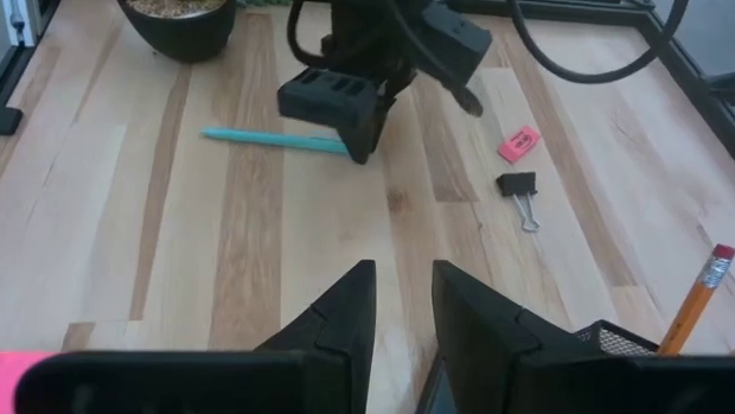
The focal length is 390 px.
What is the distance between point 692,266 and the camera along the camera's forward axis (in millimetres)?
341

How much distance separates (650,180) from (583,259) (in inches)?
5.52

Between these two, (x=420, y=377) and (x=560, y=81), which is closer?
(x=420, y=377)

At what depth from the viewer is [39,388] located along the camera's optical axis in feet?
0.12

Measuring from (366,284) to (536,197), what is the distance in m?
0.31

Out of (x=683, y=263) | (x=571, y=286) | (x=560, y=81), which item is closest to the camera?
(x=571, y=286)

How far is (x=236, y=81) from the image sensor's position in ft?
1.25

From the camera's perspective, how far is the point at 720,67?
0.47 metres

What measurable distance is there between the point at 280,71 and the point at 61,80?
199 millimetres

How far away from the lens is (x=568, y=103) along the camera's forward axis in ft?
1.43

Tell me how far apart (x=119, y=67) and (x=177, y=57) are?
0.06 meters

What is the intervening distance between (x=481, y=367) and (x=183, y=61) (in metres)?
0.41

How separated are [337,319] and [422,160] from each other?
0.30m

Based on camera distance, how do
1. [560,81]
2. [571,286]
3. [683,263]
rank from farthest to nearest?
[560,81] → [683,263] → [571,286]

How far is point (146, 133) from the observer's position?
0.33 meters

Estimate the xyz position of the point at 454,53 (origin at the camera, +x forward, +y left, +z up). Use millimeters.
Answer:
(259, -59, 103)

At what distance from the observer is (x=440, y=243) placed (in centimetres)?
31.7

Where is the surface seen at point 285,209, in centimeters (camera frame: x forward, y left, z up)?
(31.3, 6.7, -0.2)

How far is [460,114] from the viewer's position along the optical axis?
400 millimetres

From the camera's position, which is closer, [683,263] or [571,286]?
[571,286]

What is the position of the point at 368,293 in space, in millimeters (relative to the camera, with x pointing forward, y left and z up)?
(83, 0, -19)

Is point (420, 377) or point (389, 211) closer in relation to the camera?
point (420, 377)

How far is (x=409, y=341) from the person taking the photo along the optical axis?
0.27 m
